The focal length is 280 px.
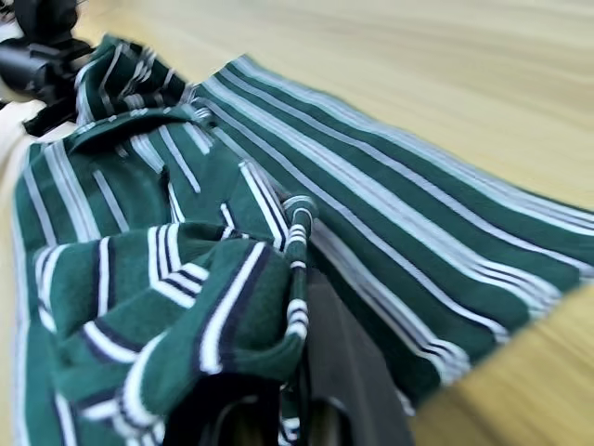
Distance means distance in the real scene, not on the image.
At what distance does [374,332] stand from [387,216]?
6.5 cm

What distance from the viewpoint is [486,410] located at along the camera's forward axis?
0.328 ft

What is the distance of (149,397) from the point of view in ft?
0.200

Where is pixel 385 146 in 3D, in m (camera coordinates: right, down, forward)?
(0.062, -0.063, 0.191)

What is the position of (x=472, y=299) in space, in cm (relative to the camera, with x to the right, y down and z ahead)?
(7.6, 2.6, 12.0)

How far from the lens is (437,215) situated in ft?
0.489

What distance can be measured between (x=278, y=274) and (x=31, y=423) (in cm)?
13.7

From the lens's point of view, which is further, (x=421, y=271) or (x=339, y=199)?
(x=339, y=199)

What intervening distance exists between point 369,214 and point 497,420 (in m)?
0.101

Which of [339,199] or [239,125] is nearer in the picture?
[339,199]

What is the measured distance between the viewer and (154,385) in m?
0.062

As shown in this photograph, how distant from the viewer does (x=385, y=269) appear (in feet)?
0.421

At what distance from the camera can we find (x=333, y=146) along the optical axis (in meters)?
0.203

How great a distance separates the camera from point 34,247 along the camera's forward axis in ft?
0.570

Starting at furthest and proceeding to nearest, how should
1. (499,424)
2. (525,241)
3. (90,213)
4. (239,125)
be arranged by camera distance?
1. (239,125)
2. (90,213)
3. (525,241)
4. (499,424)

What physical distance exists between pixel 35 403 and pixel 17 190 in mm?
160

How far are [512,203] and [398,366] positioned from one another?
0.337 ft

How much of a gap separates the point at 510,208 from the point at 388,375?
5.00 inches

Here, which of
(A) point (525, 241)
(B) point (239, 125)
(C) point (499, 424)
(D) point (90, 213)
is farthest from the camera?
(B) point (239, 125)

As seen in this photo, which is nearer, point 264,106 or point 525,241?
point 525,241

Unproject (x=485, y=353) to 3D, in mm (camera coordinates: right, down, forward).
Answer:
(75, 44, 109)

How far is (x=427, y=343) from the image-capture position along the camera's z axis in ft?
0.369

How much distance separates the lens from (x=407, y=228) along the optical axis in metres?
0.145
